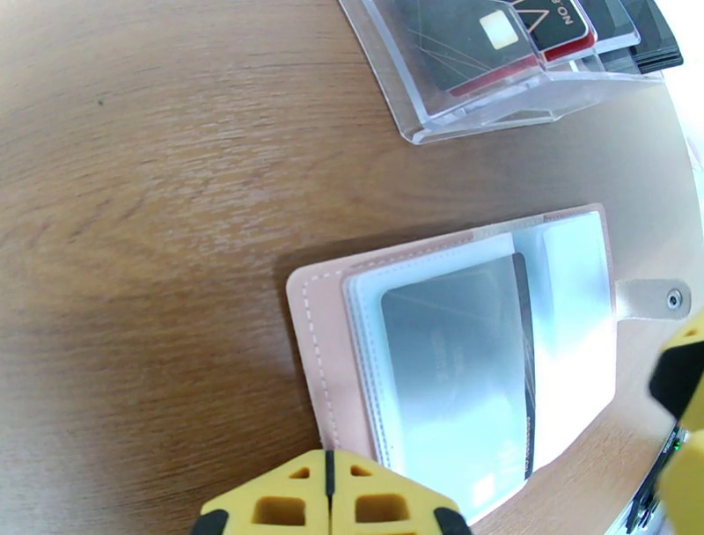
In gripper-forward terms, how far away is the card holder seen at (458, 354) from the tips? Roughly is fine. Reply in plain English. 2 cm more.
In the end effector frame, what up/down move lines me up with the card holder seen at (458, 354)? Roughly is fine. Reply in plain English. Estimate: 2 cm up.
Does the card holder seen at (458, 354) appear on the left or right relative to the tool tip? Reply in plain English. My answer: right.
